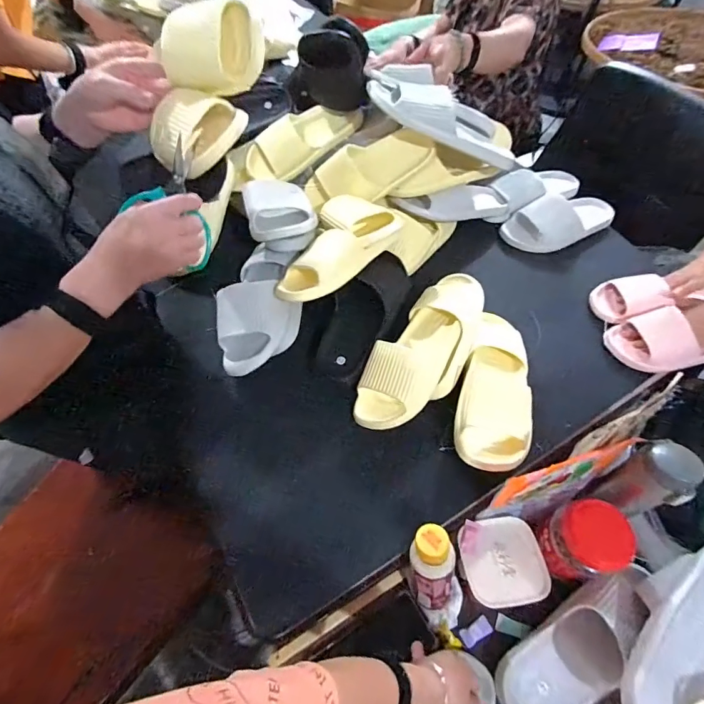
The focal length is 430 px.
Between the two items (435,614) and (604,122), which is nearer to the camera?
(435,614)

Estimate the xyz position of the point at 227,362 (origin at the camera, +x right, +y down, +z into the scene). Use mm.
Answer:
(-192, 16, 663)

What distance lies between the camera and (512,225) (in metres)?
0.913

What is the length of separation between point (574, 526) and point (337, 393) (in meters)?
0.377

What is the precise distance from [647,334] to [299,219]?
62.2 centimetres

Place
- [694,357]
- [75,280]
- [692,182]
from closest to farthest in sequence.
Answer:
[75,280]
[694,357]
[692,182]

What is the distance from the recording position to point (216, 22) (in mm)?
498

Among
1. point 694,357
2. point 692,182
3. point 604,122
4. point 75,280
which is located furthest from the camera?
point 604,122

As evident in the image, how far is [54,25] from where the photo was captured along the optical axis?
1.180 m

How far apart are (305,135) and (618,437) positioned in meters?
0.729

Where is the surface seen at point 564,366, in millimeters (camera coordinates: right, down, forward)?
(370, 24, 743)

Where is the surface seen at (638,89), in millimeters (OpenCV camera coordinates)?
(705, -645, 1052)

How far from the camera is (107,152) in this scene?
2.032ft

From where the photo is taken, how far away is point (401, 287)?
0.770 meters

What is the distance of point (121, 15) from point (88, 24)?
103 mm

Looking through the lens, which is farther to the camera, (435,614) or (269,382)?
(269,382)

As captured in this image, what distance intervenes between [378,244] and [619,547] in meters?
0.546

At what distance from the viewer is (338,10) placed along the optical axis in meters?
2.238

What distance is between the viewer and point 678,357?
714 mm

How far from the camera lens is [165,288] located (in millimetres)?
722

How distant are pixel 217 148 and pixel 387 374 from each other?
37.6 centimetres

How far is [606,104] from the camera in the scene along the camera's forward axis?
1.111 m

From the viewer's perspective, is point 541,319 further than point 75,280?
Yes
